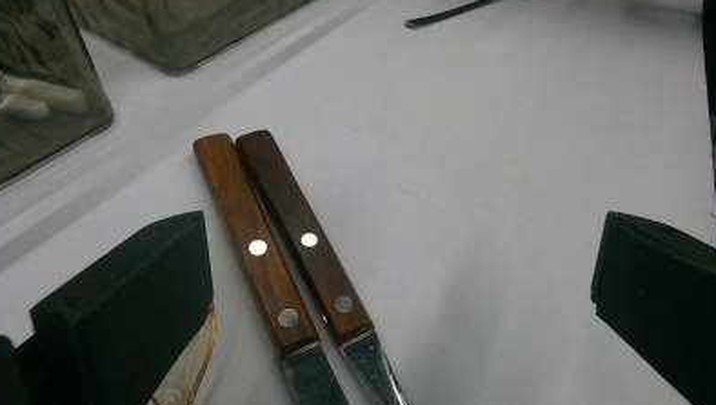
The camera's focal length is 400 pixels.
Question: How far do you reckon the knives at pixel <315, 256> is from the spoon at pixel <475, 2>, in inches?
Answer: 10.1

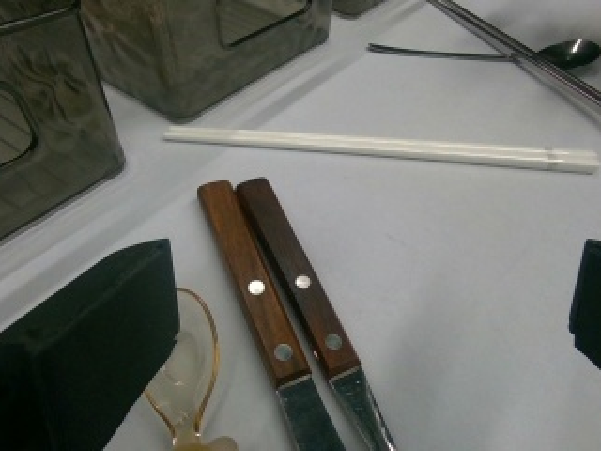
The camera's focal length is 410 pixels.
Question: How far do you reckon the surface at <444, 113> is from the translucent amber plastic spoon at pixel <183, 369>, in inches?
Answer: 8.4

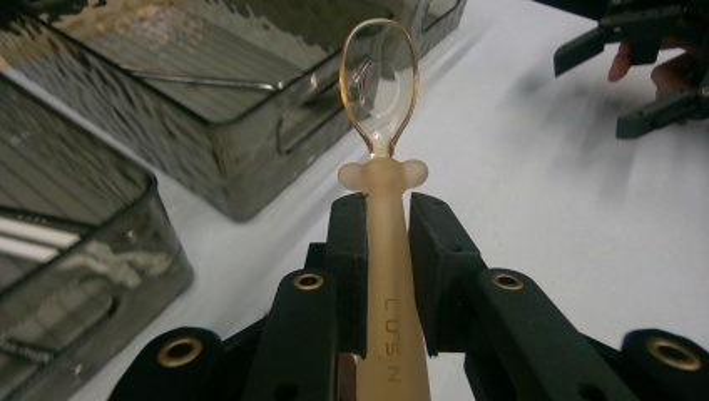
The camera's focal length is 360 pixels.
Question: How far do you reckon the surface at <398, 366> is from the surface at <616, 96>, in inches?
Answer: 15.5

